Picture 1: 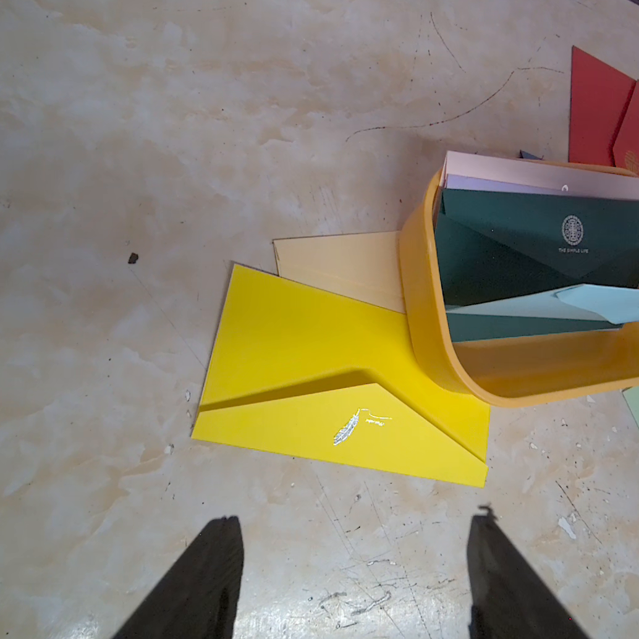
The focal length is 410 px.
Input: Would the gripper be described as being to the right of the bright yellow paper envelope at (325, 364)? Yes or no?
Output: yes
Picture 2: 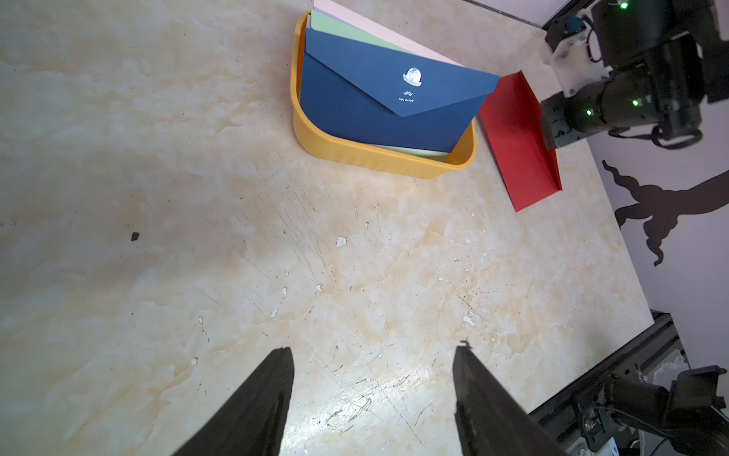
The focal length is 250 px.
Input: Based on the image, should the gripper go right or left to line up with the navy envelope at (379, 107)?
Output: right
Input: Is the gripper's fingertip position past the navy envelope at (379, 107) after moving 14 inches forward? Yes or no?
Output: yes
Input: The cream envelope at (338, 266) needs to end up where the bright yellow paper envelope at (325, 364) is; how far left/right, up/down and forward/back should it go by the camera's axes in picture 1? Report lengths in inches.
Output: left by 0.3 inches, down by 2.7 inches, back by 0.7 inches
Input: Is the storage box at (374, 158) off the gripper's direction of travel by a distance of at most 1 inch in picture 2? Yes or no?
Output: yes
